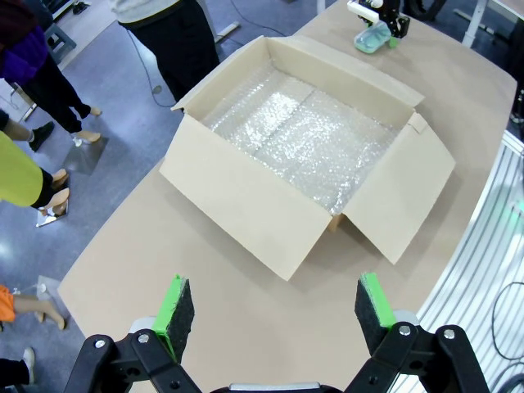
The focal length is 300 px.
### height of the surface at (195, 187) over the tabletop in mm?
54

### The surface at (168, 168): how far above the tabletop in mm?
50

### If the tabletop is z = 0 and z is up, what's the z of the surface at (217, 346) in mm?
0

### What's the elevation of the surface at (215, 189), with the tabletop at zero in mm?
64

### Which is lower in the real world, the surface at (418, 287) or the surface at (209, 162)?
surface at (418, 287)

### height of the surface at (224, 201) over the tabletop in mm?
62

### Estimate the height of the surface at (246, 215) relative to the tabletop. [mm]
63

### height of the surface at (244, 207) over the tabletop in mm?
68

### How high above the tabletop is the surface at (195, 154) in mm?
75

